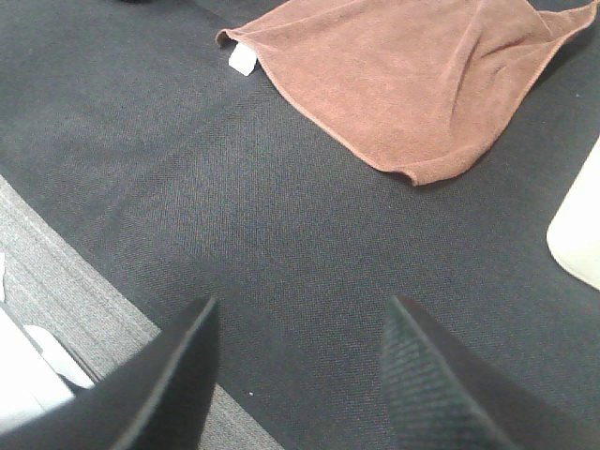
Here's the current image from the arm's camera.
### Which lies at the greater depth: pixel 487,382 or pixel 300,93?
pixel 300,93

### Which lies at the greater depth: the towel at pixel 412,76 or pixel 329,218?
the towel at pixel 412,76

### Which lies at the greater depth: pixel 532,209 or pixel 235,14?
pixel 235,14

